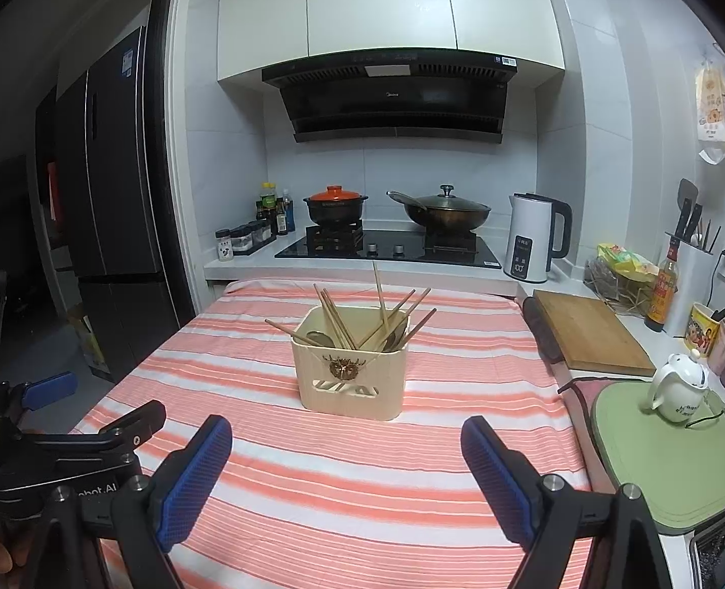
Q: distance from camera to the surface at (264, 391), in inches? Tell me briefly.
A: Depth: 19.6 in.
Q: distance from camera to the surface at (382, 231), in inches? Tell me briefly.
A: Depth: 53.8 in.
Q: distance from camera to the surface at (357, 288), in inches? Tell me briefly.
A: Depth: 34.1 in.
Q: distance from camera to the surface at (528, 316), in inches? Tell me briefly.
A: Depth: 26.4 in.
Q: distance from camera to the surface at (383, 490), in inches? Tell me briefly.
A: Depth: 12.8 in.
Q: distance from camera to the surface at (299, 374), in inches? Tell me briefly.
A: Depth: 17.3 in.
